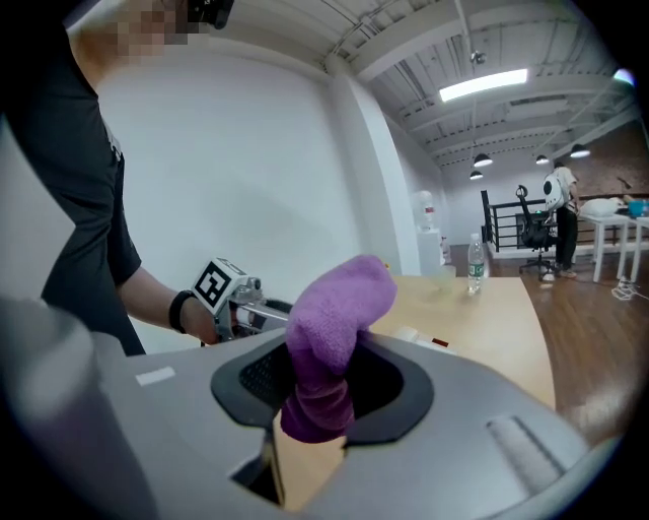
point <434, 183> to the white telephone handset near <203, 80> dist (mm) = not found
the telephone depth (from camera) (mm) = not in the image
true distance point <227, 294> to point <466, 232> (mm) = 6369
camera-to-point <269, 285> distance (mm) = 770
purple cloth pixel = <332, 334>
